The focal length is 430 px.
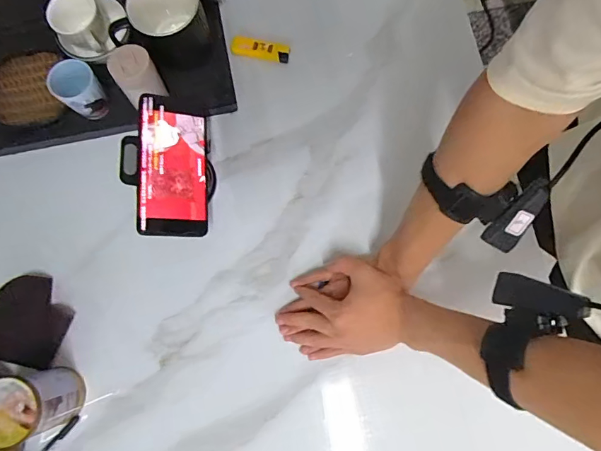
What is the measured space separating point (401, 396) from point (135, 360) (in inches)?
13.01

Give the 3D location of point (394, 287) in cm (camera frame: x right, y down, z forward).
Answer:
(10.3, 6.7, 47.2)

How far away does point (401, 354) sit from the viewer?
0.532 meters

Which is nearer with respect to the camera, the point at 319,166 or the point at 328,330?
the point at 328,330

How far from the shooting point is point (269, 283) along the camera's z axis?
1.803 ft

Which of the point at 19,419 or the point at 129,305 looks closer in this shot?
the point at 19,419

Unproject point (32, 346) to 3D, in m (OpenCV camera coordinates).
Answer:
(-0.330, 0.148, 0.533)

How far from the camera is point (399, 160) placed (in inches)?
22.67

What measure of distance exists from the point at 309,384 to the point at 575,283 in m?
0.342

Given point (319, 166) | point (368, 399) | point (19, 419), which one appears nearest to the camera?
point (19, 419)

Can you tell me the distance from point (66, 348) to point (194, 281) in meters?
0.174

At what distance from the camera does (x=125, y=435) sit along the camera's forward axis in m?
0.521

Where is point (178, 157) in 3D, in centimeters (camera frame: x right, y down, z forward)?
(-14.1, -7.8, 50.1)

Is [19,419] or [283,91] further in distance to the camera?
[283,91]

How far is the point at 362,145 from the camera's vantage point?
0.588 metres

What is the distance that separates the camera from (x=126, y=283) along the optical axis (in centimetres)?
55.5

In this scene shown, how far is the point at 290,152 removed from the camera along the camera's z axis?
58.9cm

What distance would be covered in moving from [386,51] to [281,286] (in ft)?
1.196

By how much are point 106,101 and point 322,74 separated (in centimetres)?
29.3

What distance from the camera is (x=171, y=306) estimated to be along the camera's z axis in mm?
548

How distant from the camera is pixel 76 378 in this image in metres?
0.515

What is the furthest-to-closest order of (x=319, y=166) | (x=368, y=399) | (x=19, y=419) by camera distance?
1. (x=319, y=166)
2. (x=368, y=399)
3. (x=19, y=419)

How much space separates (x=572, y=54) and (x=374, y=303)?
11.10 inches
